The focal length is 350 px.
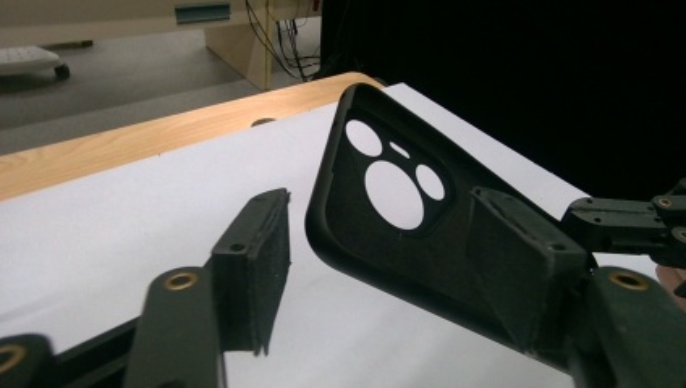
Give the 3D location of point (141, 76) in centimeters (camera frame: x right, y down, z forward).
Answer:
(-94.6, -54.7, 162.8)

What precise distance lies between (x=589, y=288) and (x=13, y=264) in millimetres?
350

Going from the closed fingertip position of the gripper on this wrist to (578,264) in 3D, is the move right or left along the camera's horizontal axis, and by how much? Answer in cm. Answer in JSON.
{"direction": "right", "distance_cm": 3.6}

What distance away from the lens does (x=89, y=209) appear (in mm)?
304

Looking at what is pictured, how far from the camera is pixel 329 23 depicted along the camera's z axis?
54.35 inches

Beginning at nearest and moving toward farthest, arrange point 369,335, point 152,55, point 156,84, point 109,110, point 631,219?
point 631,219 < point 369,335 < point 109,110 < point 156,84 < point 152,55

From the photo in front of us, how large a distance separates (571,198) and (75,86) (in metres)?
1.84

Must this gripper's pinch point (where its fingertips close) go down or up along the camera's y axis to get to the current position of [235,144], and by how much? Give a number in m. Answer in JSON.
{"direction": "up", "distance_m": 0.063}

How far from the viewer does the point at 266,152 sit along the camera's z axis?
1.312 ft

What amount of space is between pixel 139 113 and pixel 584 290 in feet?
5.46

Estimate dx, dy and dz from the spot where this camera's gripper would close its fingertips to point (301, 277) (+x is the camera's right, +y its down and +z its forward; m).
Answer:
(-0.045, 0.062, 0.177)

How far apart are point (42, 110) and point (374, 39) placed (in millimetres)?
1325

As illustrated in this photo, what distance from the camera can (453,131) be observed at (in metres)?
0.50

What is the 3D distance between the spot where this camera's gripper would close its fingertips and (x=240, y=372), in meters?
0.18

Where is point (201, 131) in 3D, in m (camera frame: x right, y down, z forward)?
(-0.180, -0.078, 0.442)

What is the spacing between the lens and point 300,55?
1.90 meters

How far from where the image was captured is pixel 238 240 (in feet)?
0.24

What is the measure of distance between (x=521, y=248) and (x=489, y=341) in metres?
0.23

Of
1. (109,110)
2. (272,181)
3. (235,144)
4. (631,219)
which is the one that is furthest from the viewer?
(109,110)

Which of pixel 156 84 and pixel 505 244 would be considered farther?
pixel 156 84

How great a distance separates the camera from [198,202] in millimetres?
330

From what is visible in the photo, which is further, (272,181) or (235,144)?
(235,144)

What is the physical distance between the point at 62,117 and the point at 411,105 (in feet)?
4.70

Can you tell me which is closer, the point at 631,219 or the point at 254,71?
the point at 631,219

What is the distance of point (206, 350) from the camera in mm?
50

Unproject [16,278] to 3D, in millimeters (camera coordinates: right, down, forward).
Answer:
(-235, 61, 251)

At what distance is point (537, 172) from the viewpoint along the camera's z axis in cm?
46.0
